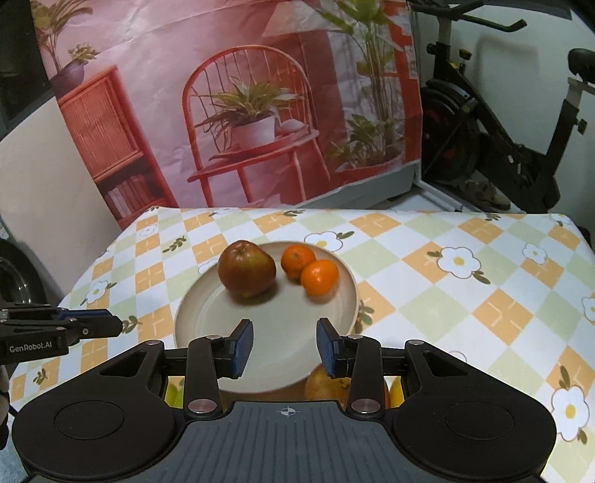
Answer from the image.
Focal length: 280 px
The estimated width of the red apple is 2.4 in.
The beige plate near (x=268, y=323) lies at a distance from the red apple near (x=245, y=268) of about 2.5 in.
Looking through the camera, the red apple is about 11.5 in away.
